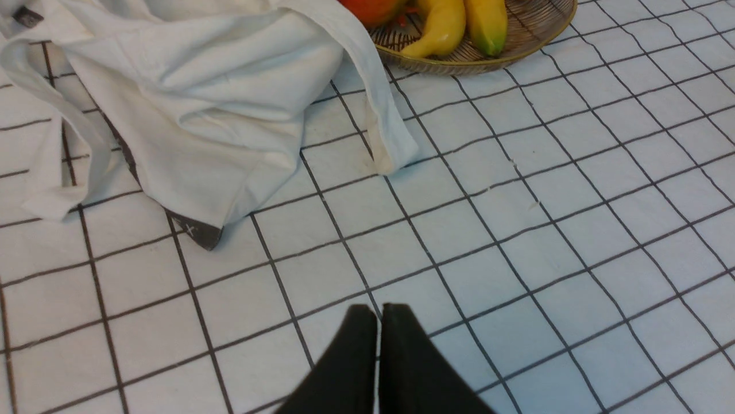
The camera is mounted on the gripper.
estimated depth of the bag at pixel <189, 109>: 321 millimetres
point <525, 363> z-depth: 298 millimetres
estimated depth of point <254, 209>: 329 millimetres
more remote of point <706, 272> and point <539, 38>: point <539, 38>
distance camera to point <111, 195>: 322 millimetres
viewer distance to point <337, 196>: 342 millimetres
point <502, 390> depth (from camera): 288 millimetres
